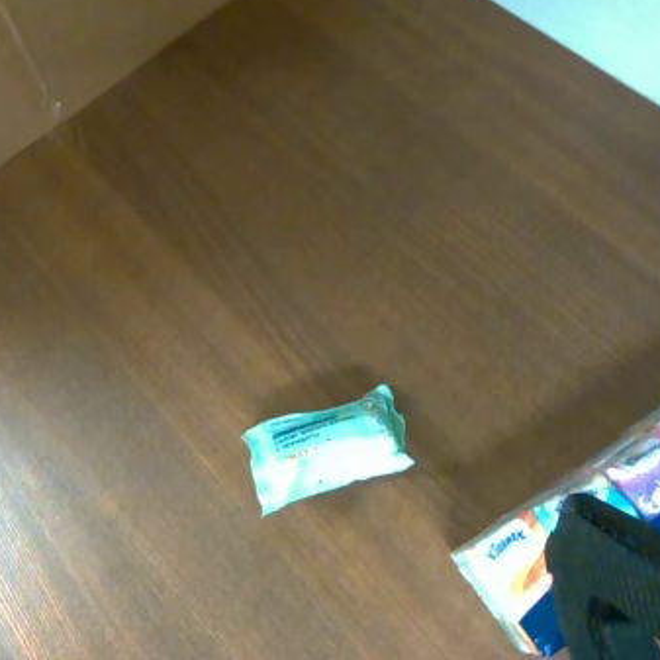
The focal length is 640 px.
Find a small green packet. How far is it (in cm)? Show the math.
Pixel: (322, 451)
Edge pixels: (253, 471), (404, 422)
Span in the image = √((404 - 253)² + (471 - 422)²) = 159 px
True span ≈ 11.6 cm
Depth = focal length × true span / span in the image = 640 × 11.6 / 159 = 46.7 cm
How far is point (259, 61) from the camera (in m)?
0.654
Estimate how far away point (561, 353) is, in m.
0.502
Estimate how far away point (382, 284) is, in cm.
54.1
